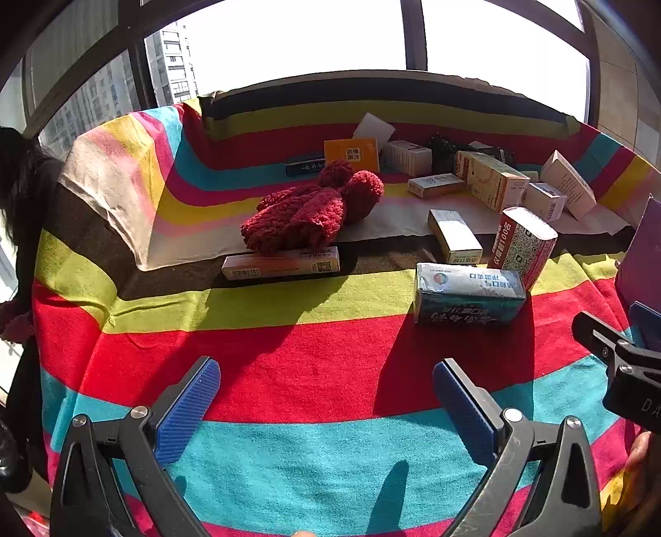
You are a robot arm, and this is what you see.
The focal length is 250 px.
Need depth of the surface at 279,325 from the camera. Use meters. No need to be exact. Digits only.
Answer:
0.16
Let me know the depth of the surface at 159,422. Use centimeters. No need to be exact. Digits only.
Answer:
6
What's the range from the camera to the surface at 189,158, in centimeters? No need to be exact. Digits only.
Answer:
35
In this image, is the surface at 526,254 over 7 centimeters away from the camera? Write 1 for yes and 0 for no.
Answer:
1
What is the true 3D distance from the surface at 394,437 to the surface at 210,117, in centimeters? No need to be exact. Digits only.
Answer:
51
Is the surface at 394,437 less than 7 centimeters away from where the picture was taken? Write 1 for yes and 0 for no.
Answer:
0
